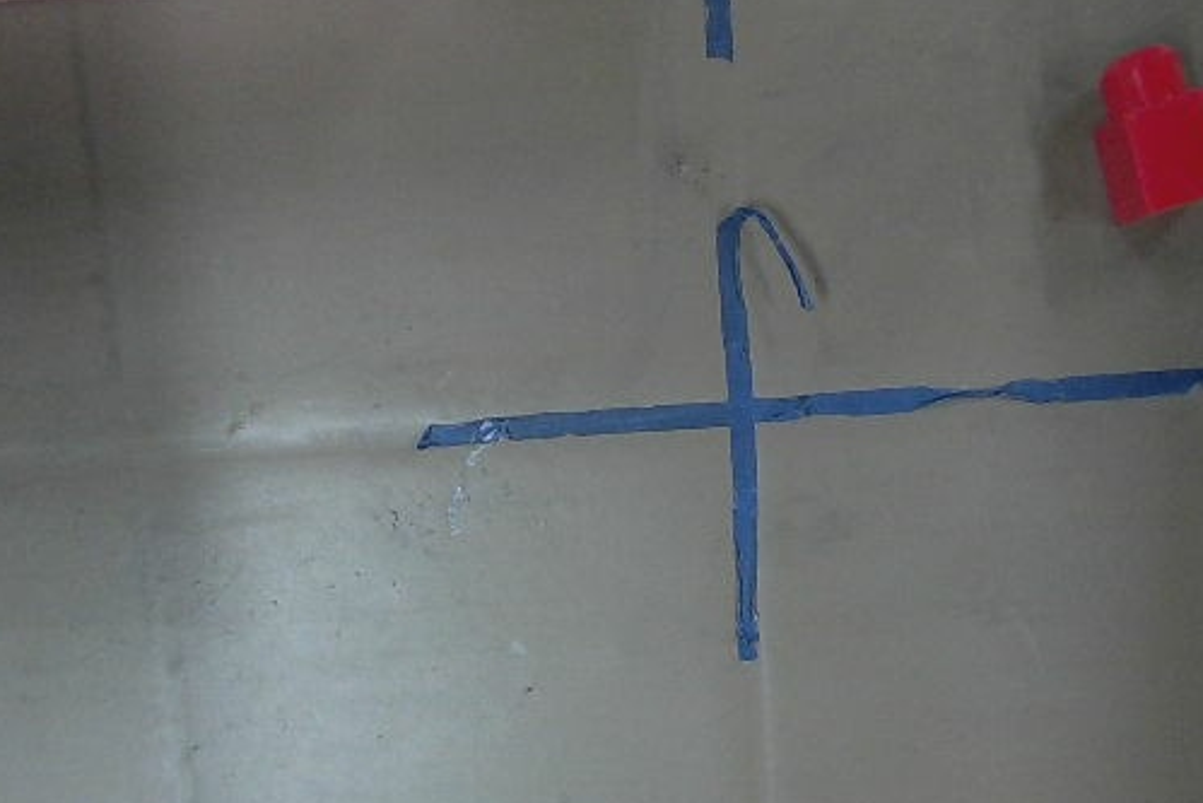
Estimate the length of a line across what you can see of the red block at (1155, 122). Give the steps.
Actual size ≈ 5.6 cm
Opposite edges: (1138, 53), (1176, 205)
Size in pixels = sqrt((1176 - 1138)^2 + (205 - 53)^2) = 157 px
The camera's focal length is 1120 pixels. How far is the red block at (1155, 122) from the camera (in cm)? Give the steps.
Depth = focal length * actual size / size in pixels = 1120 * 5.6 / 157 = 39.9 cm
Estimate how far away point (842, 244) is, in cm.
43.6
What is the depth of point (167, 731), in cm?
48.6
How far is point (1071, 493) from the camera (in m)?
0.445
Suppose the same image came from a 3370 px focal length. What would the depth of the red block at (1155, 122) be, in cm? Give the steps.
Depth = focal length * actual size / size in pixels = 3370 * 5.6 / 157 = 120.2 cm
